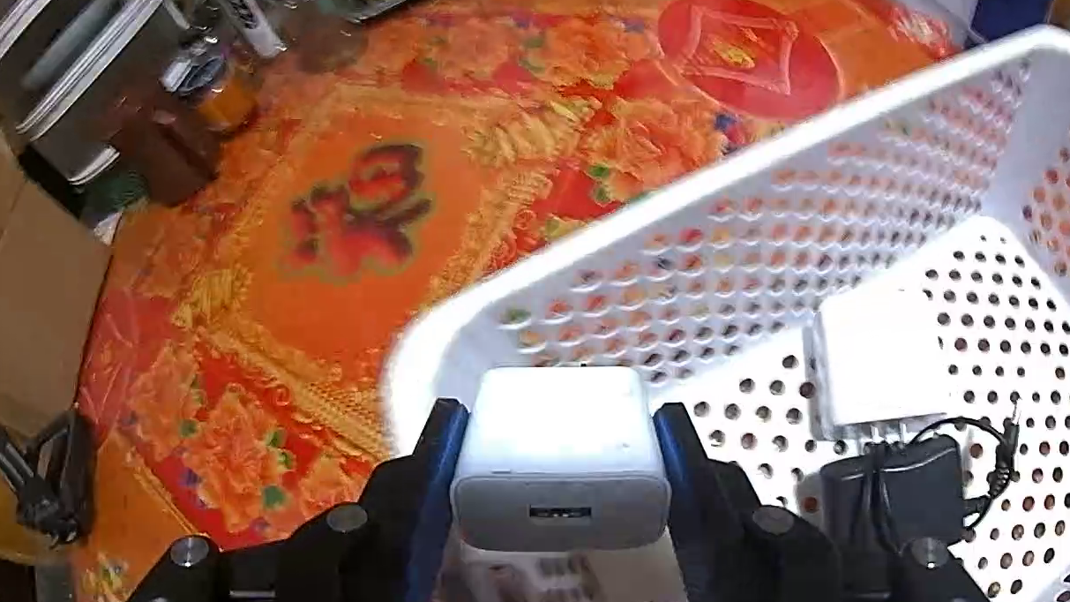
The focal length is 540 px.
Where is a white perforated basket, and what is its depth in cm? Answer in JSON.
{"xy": [750, 178], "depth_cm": 15.2}
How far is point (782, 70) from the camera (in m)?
0.339
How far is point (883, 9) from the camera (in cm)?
35.1
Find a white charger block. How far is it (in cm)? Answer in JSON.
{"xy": [560, 456], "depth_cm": 9.6}
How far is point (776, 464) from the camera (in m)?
0.209
